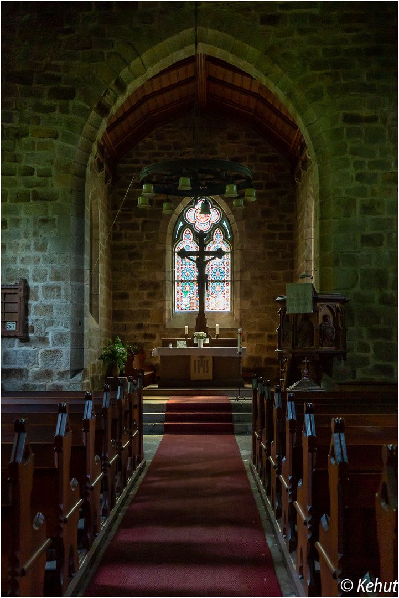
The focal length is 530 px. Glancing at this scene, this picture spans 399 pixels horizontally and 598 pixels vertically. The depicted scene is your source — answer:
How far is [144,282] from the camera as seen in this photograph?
1052 centimetres

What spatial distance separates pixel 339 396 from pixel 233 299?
21.9ft

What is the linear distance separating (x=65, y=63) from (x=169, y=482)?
18.3 feet

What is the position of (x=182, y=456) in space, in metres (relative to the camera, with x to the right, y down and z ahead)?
(-0.16, 1.49, 4.99)

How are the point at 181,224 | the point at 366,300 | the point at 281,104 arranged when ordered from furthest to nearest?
the point at 181,224, the point at 281,104, the point at 366,300

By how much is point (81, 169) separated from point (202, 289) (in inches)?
141

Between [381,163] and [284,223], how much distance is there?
369cm

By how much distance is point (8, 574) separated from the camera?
155 cm

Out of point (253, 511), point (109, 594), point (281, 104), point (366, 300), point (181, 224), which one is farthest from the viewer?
point (181, 224)

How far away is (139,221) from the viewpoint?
1057 centimetres

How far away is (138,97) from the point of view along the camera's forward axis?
894 cm

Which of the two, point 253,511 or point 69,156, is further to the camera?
point 69,156

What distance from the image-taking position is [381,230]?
22.4 feet

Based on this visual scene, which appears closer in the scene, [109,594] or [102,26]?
[109,594]

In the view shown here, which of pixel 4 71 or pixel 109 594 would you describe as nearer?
pixel 109 594

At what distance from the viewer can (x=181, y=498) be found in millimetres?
3656

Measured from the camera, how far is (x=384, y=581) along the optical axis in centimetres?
130

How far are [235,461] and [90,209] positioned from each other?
5918 mm

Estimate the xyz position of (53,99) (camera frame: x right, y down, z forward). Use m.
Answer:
(-1.93, -2.63, 6.95)

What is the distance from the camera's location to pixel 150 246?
1056cm

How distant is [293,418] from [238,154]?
8.71 metres

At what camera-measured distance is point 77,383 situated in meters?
6.73

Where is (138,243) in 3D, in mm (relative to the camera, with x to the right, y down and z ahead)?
(-1225, -1119, 10570)
